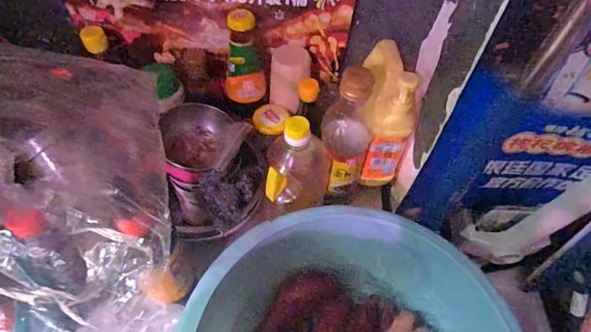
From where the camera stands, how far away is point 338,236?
1.764ft

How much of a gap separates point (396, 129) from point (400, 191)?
0.16 meters

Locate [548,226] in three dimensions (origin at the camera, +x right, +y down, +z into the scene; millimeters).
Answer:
(369, 88, 585)

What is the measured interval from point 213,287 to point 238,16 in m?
0.36

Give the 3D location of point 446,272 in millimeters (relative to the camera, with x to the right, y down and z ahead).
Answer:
(192, 136, 513)

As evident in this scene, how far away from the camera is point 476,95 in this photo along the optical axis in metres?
0.45

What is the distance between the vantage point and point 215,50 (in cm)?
63.0

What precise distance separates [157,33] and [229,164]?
0.23m

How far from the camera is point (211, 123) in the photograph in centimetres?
60.4

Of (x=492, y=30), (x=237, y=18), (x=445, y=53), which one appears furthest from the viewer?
(x=237, y=18)

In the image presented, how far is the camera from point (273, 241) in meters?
0.50

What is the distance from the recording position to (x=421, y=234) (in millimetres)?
520

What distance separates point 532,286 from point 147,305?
678mm

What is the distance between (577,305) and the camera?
0.70 meters

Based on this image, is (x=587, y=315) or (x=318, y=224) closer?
(x=318, y=224)

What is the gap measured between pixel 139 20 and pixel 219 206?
0.967ft

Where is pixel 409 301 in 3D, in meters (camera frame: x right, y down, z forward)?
(0.161, 0.191, 0.568)

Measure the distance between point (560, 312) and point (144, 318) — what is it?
708mm

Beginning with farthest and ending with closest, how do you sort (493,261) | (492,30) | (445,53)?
(493,261), (445,53), (492,30)

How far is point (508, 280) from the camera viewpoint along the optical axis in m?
0.78

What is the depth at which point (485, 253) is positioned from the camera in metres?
0.68

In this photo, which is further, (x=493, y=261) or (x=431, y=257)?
(x=493, y=261)
